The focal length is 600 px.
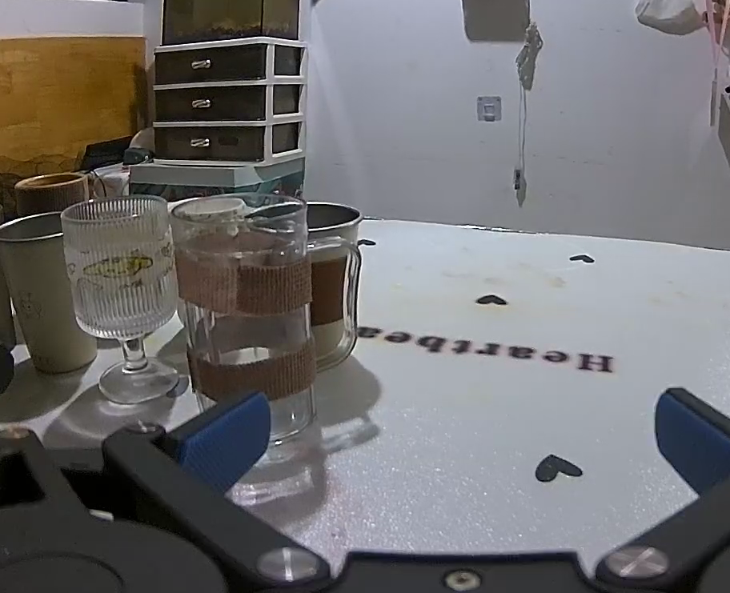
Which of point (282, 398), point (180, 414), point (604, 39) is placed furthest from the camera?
point (604, 39)

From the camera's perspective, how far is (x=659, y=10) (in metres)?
1.067

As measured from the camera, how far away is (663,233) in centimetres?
122.9

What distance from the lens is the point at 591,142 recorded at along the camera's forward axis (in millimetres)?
1234

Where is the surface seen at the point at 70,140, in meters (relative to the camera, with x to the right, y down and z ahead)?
(-0.811, -0.393, 1.423)

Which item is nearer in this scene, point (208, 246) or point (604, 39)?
point (208, 246)

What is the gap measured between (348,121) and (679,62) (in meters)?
0.812

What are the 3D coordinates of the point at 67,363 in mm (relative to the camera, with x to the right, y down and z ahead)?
(-226, 54, 407)

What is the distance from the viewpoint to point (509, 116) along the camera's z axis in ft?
4.237

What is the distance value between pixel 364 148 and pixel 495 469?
124.5 centimetres

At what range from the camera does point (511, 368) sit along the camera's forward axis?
1.341 ft

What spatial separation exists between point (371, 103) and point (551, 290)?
3.252 ft

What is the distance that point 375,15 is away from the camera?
52.24 inches

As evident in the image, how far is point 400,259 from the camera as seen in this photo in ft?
2.153

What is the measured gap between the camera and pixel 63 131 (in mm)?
1397

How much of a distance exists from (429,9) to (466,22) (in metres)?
0.096

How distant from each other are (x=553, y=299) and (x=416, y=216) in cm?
95.5

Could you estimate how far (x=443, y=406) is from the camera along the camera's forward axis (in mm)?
367

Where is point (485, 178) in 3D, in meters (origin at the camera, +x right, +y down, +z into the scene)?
(0.281, -0.279, 1.361)

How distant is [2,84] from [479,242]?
1.216m

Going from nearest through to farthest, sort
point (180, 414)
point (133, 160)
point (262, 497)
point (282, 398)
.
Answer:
point (262, 497) < point (282, 398) < point (180, 414) < point (133, 160)

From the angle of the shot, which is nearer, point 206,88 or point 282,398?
point 282,398
